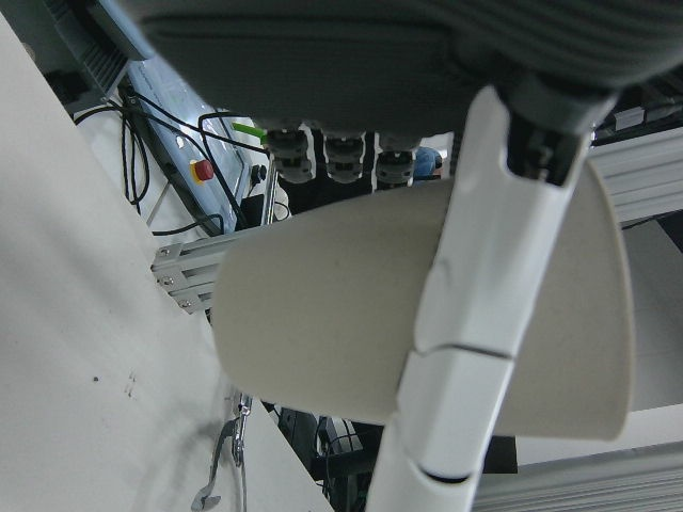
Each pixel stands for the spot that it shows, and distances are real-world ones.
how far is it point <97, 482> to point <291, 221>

0.297 metres

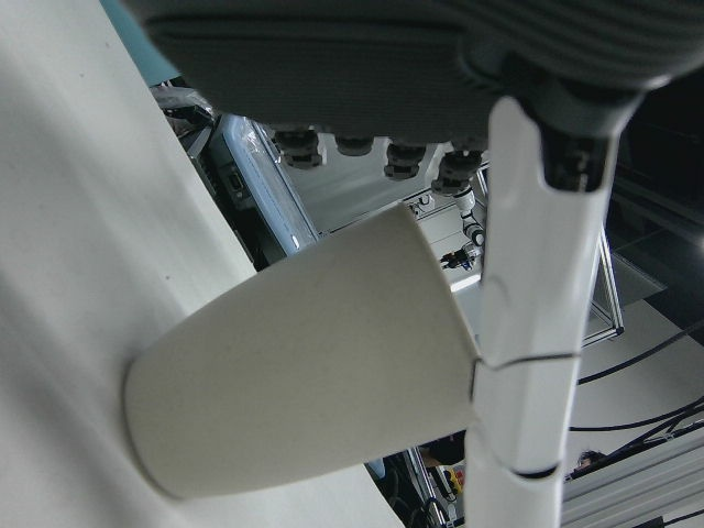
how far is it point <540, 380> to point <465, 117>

0.047 metres

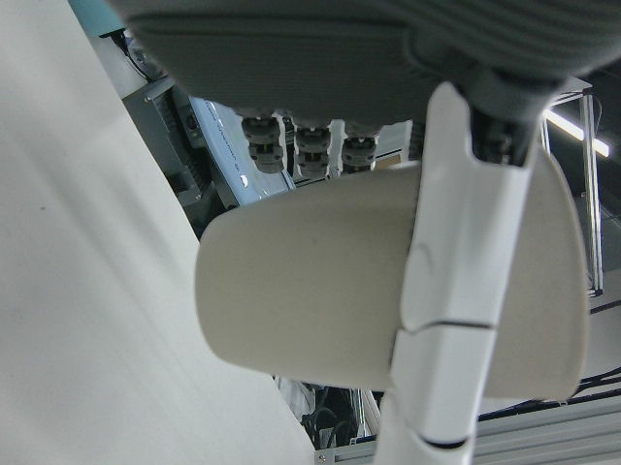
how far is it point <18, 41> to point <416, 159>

0.257 metres

